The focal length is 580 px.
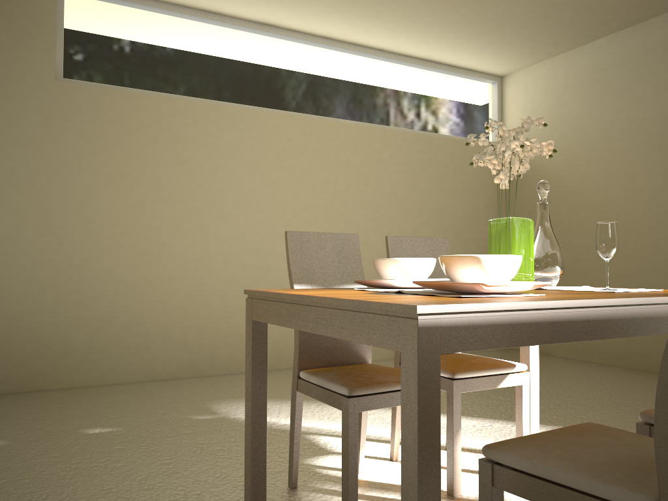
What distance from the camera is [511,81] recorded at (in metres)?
6.29

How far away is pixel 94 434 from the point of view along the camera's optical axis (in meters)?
3.00

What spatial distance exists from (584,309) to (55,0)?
4.26 meters

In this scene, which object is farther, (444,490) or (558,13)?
(558,13)

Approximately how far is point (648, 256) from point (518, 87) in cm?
232

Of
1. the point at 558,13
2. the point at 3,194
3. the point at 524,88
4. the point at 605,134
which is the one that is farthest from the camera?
the point at 524,88

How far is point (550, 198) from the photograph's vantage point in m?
5.80

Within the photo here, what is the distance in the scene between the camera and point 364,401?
6.33ft

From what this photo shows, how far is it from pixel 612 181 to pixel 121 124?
4208 mm

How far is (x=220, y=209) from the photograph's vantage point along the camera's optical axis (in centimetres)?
471

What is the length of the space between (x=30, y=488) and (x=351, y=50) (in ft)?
14.8

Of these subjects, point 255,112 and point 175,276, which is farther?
point 255,112

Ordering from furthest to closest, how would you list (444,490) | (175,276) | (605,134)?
(605,134), (175,276), (444,490)

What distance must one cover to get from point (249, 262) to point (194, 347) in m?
0.82

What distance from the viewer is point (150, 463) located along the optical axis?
256cm

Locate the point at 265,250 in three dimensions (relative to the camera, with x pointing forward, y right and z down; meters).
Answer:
(4.90, -0.58, 0.00)

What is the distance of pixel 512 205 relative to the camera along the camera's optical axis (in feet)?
20.5

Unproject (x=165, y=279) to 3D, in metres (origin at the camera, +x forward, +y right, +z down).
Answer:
(4.48, -1.31, 0.22)

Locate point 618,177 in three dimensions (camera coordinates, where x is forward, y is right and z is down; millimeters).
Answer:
(5153, 2537, -654)

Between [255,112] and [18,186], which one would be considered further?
[255,112]

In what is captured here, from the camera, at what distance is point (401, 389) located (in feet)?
3.99

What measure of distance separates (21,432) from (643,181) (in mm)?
4945

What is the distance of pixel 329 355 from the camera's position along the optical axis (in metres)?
2.31
